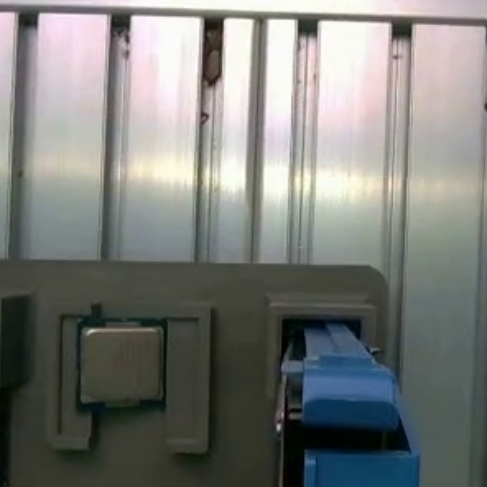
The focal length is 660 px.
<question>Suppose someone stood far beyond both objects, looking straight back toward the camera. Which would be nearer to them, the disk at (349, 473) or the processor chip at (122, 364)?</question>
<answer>the processor chip</answer>
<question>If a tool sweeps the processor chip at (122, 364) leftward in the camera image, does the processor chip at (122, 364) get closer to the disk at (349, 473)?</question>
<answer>no</answer>
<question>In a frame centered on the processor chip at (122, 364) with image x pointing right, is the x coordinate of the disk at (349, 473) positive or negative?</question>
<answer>positive</answer>
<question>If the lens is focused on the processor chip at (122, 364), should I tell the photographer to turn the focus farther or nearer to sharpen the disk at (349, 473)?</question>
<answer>nearer</answer>
